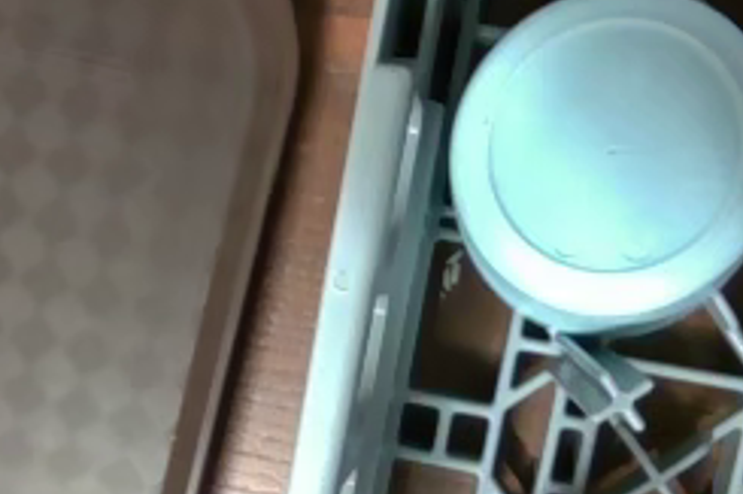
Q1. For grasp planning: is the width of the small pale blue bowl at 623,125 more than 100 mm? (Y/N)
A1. N

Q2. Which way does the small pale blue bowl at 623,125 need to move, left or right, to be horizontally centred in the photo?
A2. Left

